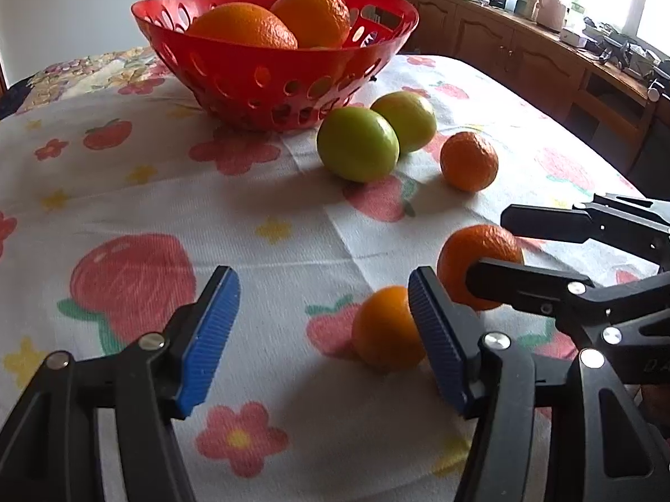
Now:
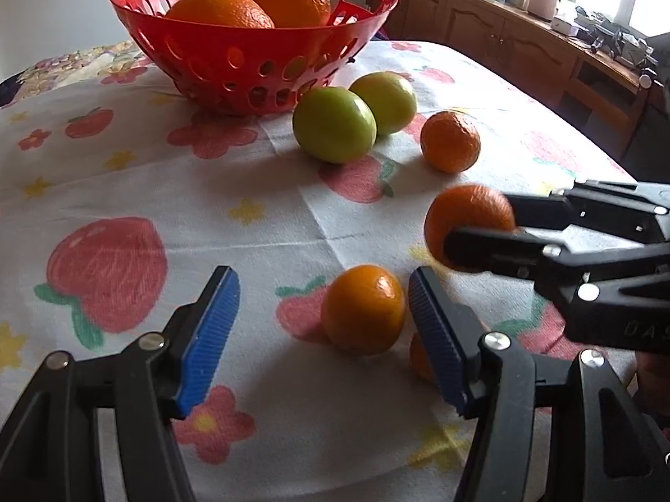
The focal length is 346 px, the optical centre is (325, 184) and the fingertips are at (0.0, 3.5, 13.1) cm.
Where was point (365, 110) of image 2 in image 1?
[389, 130]
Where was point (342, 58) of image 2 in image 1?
[365, 77]
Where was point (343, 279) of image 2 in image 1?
[373, 299]
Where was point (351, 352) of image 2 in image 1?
[380, 369]
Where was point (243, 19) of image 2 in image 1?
[267, 37]
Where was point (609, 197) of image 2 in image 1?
[625, 214]
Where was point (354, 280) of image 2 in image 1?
[382, 299]
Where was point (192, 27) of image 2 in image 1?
[218, 44]
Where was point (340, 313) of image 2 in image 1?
[369, 331]
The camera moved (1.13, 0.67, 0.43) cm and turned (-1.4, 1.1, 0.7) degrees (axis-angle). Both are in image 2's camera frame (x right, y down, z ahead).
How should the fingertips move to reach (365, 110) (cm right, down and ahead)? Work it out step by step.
Match in image 1: (389, 130)
Lens distortion: small
Corrected for the turn = (389, 130) rotated by (1.4, -1.1, -0.7) degrees = (382, 121)
Disparity in x = 382 - 365 = 17 px
Pixels from centre = 382 - 325 = 57 px
Depth = (focal length * move right - pixels from centre * move ahead) / disparity = (346 * 1.13 - 57 * 0.43) / 17 = (390.98 - 24.51) / 17 = 366.47 / 17 = 21.6 cm
Right of the camera ≈ 2.6 cm
Down from the camera ≈ -4.7 cm
From the fingertips = (right, down, depth) - fingertips = (2.6, -4.7, 21.6) - (0.0, 3.5, 13.1) = (2.6, -8.2, 8.5) cm
Is that point where the fingertips would close? no
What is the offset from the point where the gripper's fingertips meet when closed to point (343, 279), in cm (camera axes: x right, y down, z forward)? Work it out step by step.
Match in image 1: (373, 299)
Lens distortion: too large to triangulate
Depth by eye ≈ 13.4 cm
Right of the camera = (x - centre x) * depth / focal length = (343 - 325) * 13.4 / 346 = 0.7 cm
Down from the camera = (y - centre y) * depth / focal length = (279 - 184) * 13.4 / 346 = 3.7 cm
From the fingertips = (right, down, depth) - fingertips = (0.7, 3.7, 13.4) - (0.0, 3.5, 13.1) = (0.7, 0.2, 0.3) cm
Is that point where the fingertips would close? yes
